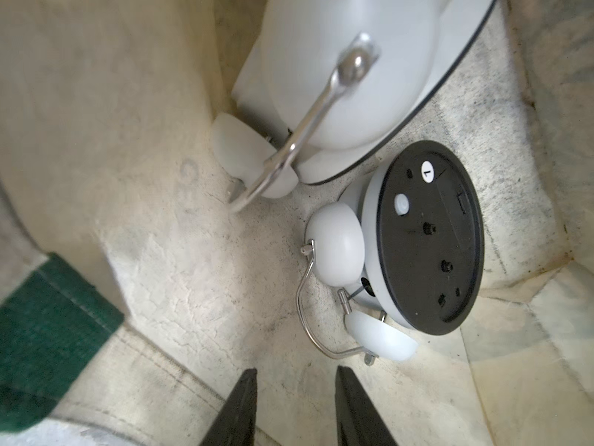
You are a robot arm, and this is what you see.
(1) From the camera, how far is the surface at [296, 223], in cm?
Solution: approx. 17.3 centimetres
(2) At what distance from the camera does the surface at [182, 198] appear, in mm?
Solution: approx. 135 millimetres
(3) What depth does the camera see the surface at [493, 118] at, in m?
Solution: approx. 0.185 metres
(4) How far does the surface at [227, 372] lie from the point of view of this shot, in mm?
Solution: approx. 137 millimetres
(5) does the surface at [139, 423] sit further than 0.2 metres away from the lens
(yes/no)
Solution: no
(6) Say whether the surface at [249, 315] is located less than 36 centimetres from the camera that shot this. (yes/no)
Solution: yes
